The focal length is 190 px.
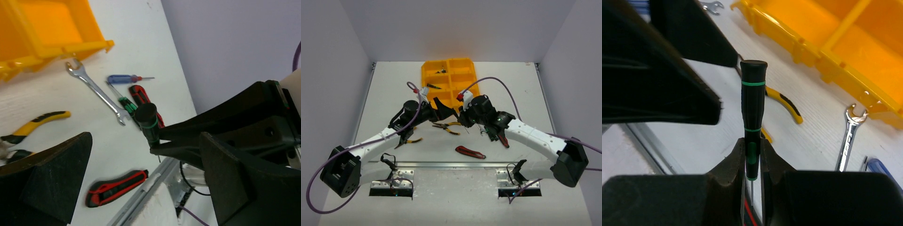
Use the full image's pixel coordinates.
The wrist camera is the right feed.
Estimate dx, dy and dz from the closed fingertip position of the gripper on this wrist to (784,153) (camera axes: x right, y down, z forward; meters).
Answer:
(0.050, 0.042, 0.156)

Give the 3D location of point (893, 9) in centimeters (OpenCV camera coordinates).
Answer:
(18.0, -13.6, 23.8)

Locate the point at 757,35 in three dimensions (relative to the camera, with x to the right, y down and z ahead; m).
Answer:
(0.005, -0.142, 0.332)

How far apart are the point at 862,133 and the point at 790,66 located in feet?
0.527

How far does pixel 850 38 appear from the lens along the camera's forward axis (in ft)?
0.998

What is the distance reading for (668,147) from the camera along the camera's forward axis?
0.336 metres

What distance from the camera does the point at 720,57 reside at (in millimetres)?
167

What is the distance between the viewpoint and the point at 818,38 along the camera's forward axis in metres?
0.313

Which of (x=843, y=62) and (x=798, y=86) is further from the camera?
(x=798, y=86)

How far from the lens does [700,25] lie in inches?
6.02

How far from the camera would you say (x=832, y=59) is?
0.228 meters

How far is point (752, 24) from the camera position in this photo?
308 mm

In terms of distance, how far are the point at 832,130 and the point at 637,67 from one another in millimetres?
289

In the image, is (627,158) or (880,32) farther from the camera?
(627,158)

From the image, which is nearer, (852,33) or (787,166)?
(787,166)

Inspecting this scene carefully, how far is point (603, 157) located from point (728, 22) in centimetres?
34.6

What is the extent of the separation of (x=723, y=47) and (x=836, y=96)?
8.50 inches

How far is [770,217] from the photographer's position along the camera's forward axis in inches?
2.57

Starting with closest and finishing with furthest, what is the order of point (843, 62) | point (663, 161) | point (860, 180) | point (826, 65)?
1. point (860, 180)
2. point (843, 62)
3. point (826, 65)
4. point (663, 161)

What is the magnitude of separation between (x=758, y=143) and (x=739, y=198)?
0.063m

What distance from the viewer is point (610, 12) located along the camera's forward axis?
6.0cm

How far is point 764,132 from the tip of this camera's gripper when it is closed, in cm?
15.6

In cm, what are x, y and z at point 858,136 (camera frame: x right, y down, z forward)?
(16.5, 3.6, 29.2)

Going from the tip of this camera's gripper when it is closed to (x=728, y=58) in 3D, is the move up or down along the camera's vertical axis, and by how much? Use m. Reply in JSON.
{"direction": "up", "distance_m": 0.074}

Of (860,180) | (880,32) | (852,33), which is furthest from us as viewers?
(852,33)

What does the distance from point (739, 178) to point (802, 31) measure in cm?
30.3

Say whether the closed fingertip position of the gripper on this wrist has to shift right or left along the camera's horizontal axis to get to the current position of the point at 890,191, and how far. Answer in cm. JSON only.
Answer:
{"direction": "right", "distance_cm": 2.6}
